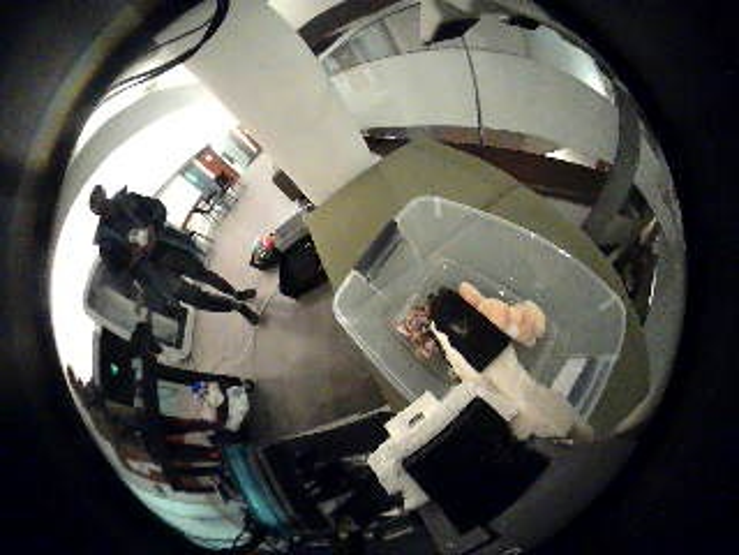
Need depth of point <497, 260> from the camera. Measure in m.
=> about 0.302 metres
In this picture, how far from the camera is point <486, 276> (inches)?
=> about 14.6 inches
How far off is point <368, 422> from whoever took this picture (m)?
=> about 0.438 metres
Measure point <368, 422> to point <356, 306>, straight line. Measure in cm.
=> about 41.6 centimetres
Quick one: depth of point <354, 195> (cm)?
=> about 74.9 centimetres
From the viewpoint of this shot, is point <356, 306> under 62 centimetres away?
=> yes
